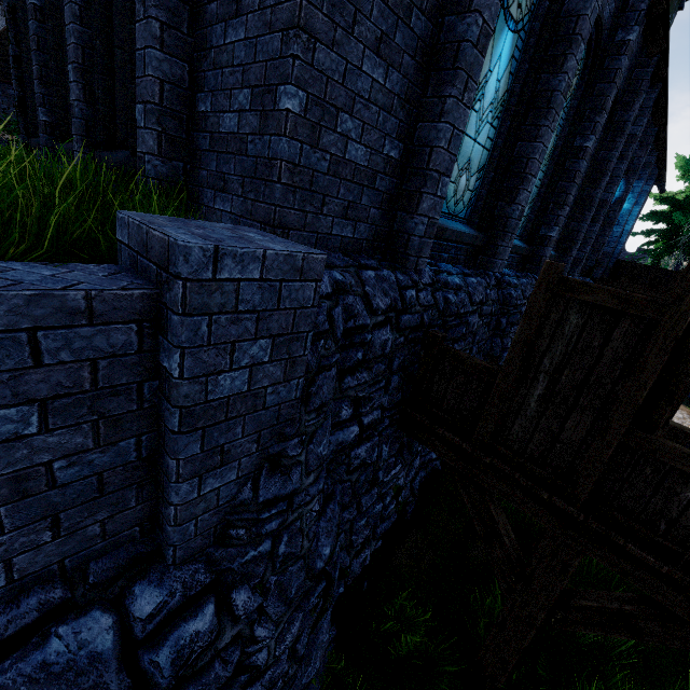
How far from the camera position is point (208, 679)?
97.4 inches

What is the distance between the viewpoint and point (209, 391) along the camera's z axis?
2.07 m

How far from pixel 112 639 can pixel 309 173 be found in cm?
376

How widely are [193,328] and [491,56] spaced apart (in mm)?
5530

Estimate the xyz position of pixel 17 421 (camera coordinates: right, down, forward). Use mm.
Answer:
(-1567, 364, 1652)

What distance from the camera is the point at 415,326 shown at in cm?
449

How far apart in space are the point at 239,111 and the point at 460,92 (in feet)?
7.71

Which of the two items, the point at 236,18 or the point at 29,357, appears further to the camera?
the point at 236,18

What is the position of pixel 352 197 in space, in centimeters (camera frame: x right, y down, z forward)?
(8, -161, 378)

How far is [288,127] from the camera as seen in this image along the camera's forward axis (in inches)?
116

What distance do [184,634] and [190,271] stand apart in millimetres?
2416

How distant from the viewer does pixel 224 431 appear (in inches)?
89.9

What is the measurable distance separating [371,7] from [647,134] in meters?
15.4

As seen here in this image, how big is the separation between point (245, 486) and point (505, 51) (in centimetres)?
644

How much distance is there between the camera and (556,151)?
7.58 metres

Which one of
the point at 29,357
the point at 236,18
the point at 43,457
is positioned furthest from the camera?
the point at 236,18

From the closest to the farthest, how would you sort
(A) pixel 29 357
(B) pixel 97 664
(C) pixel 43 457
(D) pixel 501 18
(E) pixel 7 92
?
(A) pixel 29 357, (C) pixel 43 457, (B) pixel 97 664, (D) pixel 501 18, (E) pixel 7 92

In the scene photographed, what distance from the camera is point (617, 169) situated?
11.2 meters

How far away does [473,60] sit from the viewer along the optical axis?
3.68m

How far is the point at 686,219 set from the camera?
59.4 ft

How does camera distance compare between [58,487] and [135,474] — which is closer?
[58,487]

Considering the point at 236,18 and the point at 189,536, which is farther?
the point at 236,18

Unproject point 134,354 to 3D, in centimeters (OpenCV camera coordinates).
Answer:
(-117, 5, 192)
